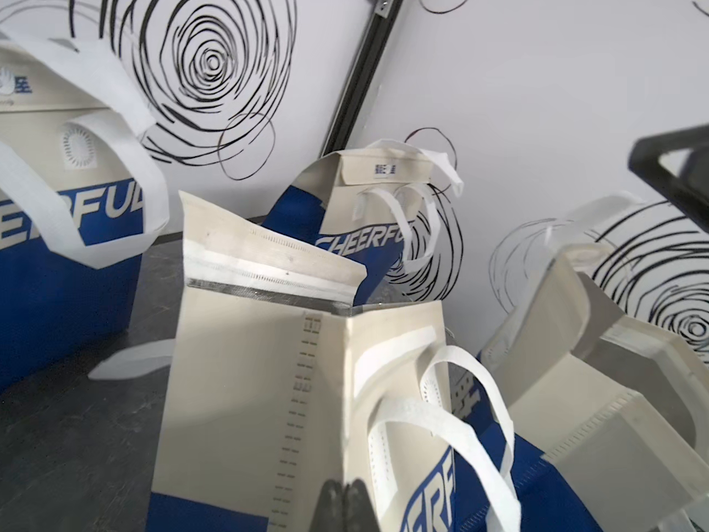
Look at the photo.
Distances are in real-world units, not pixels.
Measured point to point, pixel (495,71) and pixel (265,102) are thirty-eight centimetres apart.
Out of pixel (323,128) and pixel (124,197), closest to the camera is pixel (124,197).
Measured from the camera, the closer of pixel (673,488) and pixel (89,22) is pixel (673,488).
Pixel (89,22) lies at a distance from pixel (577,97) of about sixty-four centimetres.
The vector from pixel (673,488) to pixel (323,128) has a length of seventy-three centimetres.
